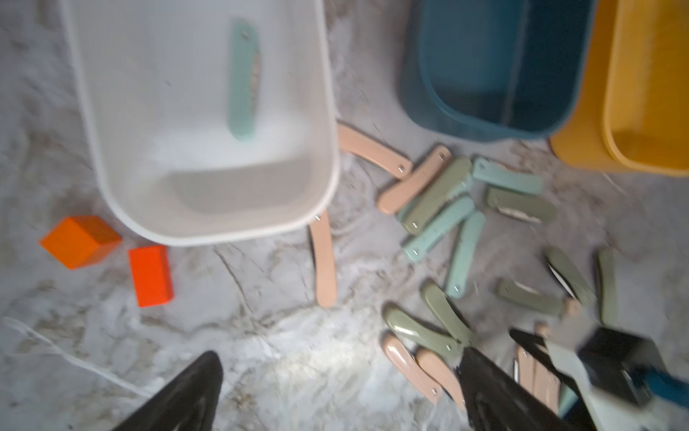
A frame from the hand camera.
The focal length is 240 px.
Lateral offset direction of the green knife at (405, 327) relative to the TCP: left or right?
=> Right
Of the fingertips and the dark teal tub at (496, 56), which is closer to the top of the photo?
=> The dark teal tub at (496, 56)
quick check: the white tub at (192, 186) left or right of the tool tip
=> Left
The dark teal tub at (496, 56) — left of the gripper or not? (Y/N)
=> N
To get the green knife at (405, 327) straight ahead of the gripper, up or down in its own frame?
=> Down
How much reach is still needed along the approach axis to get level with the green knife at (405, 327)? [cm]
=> Approximately 12.8 cm
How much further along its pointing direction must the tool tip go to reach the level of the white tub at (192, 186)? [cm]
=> Approximately 15.4 cm
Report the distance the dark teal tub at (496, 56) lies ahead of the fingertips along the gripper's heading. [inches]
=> Approximately 10.2 in
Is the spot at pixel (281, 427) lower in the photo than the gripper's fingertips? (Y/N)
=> Y
